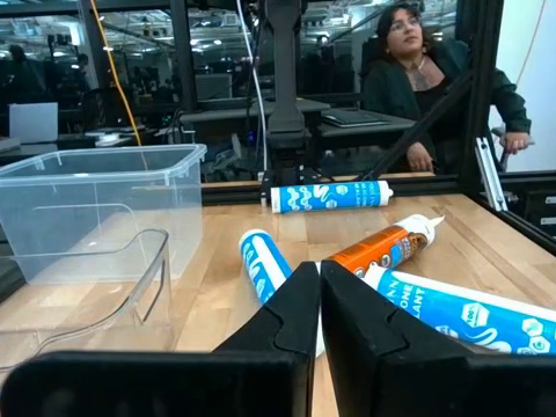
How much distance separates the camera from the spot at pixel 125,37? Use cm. 298.4 cm
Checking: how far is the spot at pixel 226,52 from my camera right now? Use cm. 252.4 cm
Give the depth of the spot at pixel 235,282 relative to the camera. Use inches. 19.4 in
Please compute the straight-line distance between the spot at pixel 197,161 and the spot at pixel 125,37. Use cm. 297.5 cm
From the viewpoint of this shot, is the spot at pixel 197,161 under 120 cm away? yes
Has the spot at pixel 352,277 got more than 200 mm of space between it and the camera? no
